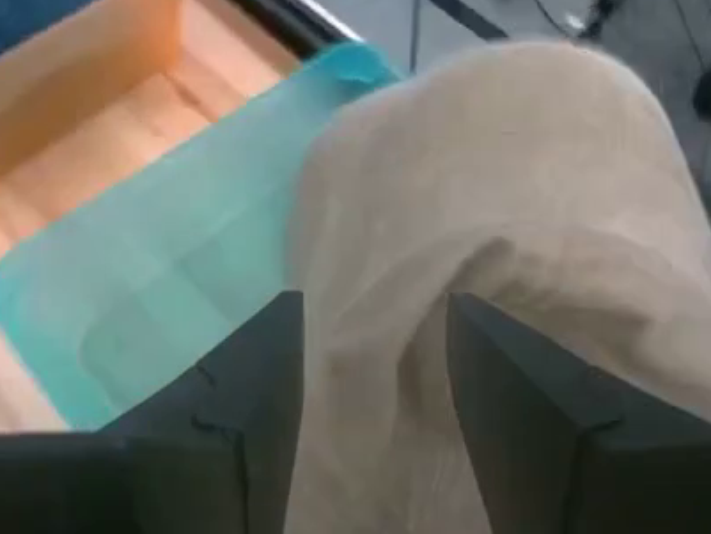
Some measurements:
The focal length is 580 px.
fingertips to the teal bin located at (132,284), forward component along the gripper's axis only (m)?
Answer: I'd say 0.139 m.
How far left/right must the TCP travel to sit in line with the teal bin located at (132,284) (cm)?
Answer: Something like 10.1 cm to the left.
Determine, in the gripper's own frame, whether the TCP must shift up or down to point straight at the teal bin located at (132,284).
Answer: It's down.
